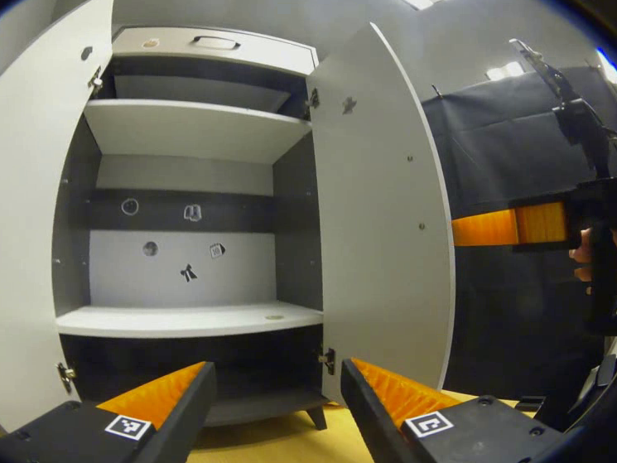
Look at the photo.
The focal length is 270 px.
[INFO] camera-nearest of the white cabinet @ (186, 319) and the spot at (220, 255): The white cabinet @ (186, 319).
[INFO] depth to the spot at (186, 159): 0.650 m.
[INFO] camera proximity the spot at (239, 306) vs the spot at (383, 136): The spot at (383, 136).
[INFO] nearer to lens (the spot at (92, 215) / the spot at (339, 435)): The spot at (339, 435).
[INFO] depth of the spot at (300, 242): 0.604 m.
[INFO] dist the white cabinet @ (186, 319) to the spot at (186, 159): 0.482 m.
